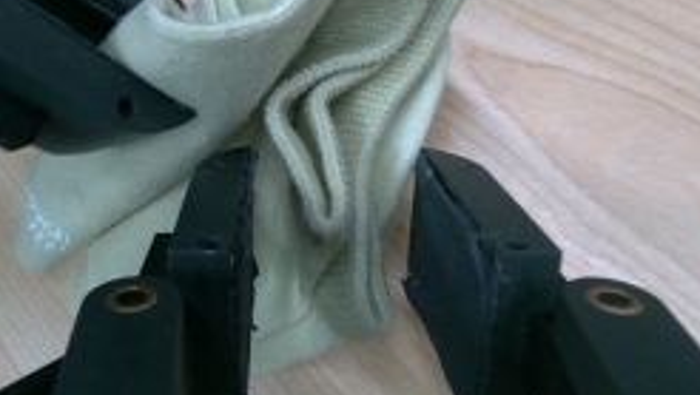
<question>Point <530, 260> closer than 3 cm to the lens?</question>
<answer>nope</answer>
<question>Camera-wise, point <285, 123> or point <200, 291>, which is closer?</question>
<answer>point <200, 291></answer>
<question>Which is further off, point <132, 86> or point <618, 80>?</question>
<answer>point <618, 80></answer>
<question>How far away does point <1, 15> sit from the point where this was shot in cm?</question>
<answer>roughly 6.6 cm</answer>
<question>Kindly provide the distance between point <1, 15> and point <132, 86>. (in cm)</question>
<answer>roughly 1.9 cm</answer>
